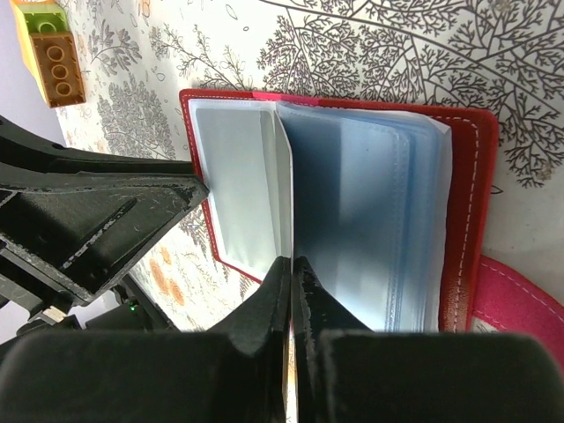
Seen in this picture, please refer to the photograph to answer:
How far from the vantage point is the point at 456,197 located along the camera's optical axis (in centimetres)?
10.4

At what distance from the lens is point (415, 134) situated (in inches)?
4.08

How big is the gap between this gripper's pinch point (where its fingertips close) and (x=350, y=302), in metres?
0.03

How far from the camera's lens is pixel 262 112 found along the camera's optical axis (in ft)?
0.53

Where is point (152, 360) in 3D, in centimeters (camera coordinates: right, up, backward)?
(-1.1, -1.3, -3.2)

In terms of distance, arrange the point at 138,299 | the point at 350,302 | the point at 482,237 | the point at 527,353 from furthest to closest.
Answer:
the point at 138,299, the point at 350,302, the point at 482,237, the point at 527,353

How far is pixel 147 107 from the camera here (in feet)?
0.86

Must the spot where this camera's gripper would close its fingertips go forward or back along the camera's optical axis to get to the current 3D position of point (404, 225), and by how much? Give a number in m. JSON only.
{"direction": "back", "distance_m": 0.033}

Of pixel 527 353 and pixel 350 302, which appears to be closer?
pixel 527 353

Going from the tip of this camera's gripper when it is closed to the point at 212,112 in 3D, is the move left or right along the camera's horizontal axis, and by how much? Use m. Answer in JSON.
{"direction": "left", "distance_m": 0.038}

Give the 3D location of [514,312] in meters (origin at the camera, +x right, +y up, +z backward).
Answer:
(0.065, -0.028, -0.103)

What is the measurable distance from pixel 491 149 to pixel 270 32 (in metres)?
0.09

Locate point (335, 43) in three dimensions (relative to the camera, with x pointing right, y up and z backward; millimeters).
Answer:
(17, 55, -124)

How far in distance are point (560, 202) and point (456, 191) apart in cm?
2.4

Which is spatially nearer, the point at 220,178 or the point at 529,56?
the point at 529,56

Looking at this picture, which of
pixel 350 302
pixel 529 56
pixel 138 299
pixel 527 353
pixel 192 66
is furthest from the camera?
pixel 138 299

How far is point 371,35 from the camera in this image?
11.2 centimetres

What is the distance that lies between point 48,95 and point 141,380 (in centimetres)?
39.4

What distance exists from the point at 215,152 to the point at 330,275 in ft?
0.29

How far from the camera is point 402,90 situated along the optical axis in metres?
0.11

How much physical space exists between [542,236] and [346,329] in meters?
0.06

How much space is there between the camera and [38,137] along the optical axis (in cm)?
21.5

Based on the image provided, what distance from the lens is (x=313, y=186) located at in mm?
145

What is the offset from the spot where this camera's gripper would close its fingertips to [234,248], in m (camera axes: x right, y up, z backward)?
(-0.031, -0.001, -0.068)

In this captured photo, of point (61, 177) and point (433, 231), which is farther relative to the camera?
point (61, 177)

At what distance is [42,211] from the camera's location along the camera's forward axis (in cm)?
18.3

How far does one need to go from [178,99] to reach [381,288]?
0.16 meters
